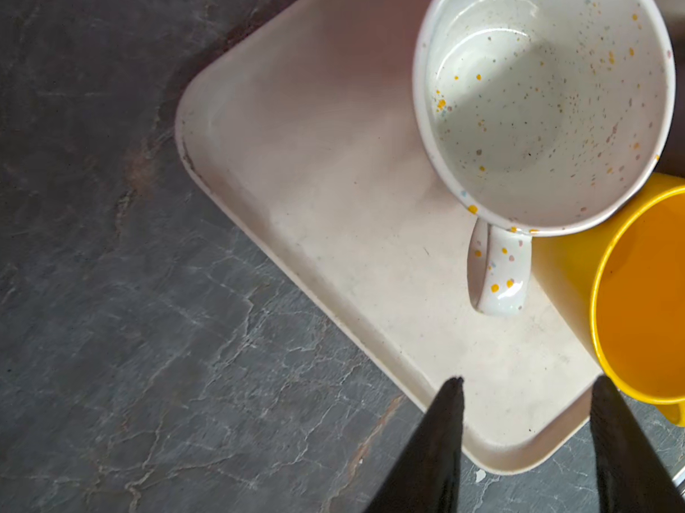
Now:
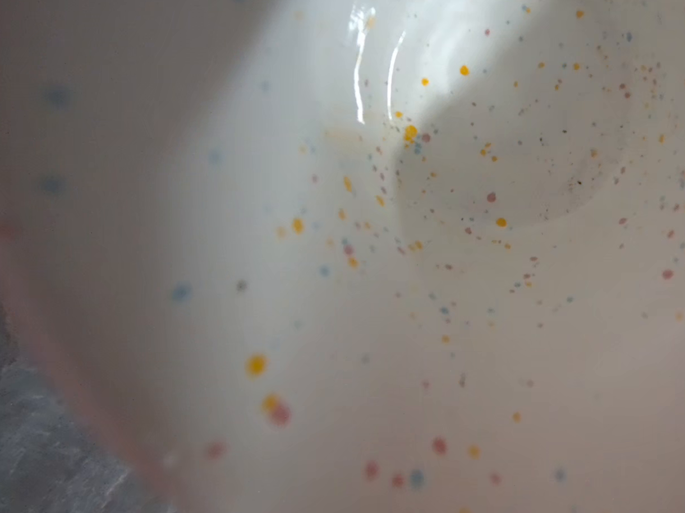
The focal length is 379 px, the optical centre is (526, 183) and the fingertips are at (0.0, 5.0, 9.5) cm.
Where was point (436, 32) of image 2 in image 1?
[467, 53]
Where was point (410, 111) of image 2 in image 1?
[444, 92]
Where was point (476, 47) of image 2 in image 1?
[486, 67]
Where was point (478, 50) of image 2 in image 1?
[487, 68]
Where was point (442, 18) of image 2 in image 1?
[472, 47]
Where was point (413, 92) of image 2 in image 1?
[448, 82]
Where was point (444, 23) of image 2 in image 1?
[472, 50]
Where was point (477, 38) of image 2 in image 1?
[488, 62]
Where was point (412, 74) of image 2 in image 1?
[450, 72]
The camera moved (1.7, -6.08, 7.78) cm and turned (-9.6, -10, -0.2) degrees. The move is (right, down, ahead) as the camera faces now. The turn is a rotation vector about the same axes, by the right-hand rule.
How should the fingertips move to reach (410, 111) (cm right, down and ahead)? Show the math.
Same point in image 1: (444, 92)
Lens distortion: small, but non-square pixels can throw off triangulation
Estimated depth ~ 9.6 cm
Right of the camera = (x - centre x) * depth / focal length = (410 - 526) * 9.6 / 379 = -2.9 cm
Down from the camera = (y - centre y) * depth / focal length = (111 - 183) * 9.6 / 379 = -1.8 cm
From the fingertips = (right, down, depth) - fingertips = (-2.9, -1.8, 9.6) - (0.0, 5.0, 9.5) = (-2.9, -6.8, 0.1) cm
Between the fingers? no
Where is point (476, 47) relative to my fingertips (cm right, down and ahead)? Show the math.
Same point in image 1: (486, 67)
Lens distortion: small, but non-square pixels can throw off triangulation
Estimated depth ~ 10.0 cm
Right of the camera ~ -1.3 cm
Down from the camera ~ -3.3 cm
From the fingertips = (right, down, depth) - fingertips = (-1.3, -3.3, 10.0) - (0.0, 5.0, 9.5) = (-1.3, -8.3, 0.5) cm
Between the fingers? no
